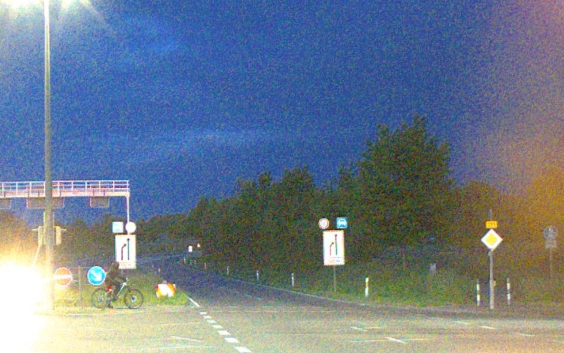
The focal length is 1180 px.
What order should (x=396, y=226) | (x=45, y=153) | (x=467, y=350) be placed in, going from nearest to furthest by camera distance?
(x=467, y=350)
(x=45, y=153)
(x=396, y=226)

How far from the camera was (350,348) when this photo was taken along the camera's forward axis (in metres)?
23.9

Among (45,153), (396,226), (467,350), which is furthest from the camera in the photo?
(396,226)

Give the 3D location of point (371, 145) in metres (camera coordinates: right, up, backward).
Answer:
(5.37, 1.77, -72.74)

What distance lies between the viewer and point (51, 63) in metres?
42.2

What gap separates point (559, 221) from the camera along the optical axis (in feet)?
196

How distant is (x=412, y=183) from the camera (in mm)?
68843

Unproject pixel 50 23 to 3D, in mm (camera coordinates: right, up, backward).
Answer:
(-8327, 5242, -42467)

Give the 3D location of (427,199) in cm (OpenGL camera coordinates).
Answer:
(838, -130, -6950)

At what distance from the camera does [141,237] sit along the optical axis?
72.7 meters

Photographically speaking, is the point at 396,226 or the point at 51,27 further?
the point at 396,226

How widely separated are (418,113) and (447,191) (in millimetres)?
4685

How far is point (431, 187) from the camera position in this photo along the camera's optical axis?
70617 mm

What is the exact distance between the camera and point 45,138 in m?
41.7

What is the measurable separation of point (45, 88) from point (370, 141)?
33.7m

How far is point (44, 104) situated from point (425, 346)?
21337mm

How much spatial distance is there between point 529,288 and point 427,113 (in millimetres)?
22923

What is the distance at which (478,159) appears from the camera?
4561 centimetres

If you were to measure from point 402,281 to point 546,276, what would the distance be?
1321cm

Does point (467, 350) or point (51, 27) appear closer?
point (467, 350)

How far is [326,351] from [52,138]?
21.4 metres

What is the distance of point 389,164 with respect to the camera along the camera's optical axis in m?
70.1
